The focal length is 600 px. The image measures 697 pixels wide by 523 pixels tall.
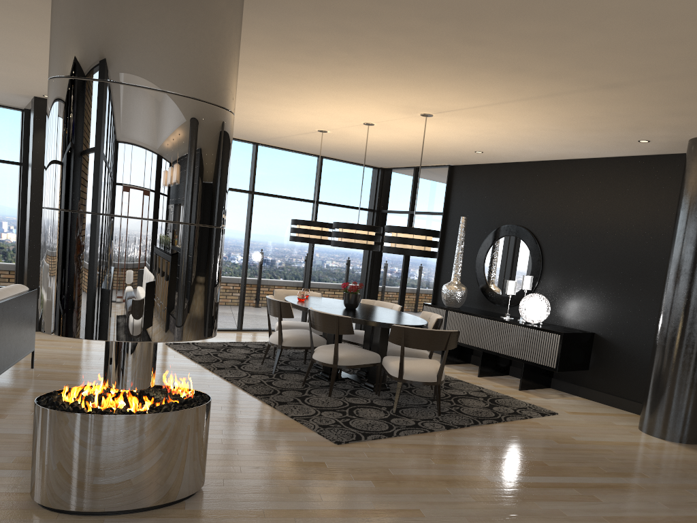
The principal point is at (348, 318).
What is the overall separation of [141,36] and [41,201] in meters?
5.13

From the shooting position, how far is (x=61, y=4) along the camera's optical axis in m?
2.69

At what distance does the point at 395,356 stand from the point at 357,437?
137 cm

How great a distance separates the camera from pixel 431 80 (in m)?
4.48

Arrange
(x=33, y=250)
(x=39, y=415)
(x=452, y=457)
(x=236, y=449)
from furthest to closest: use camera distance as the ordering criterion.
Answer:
(x=33, y=250) → (x=452, y=457) → (x=236, y=449) → (x=39, y=415)

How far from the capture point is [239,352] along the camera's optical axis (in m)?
7.30

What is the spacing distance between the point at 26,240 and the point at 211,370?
121 inches

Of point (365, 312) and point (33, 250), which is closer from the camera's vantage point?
point (365, 312)

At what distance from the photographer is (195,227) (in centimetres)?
299

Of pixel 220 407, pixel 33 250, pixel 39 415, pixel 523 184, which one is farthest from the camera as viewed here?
pixel 523 184

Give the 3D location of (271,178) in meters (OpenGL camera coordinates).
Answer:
(-1.13, 2.07, -8.84)

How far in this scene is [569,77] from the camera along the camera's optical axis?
4059 millimetres

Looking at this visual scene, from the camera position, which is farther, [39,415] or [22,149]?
[22,149]

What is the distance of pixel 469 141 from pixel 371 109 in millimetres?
1564

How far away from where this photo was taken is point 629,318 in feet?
21.4

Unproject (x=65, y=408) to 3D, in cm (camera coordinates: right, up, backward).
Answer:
(-140, -44, -296)

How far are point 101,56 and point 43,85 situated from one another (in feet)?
14.0

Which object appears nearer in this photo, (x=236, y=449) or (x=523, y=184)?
(x=236, y=449)

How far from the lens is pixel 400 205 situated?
957cm

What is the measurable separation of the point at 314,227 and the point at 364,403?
241 centimetres

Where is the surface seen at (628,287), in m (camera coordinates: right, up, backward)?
(3.04, 0.35, -6.52)

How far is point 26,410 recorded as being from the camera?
4438mm

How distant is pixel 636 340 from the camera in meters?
6.45
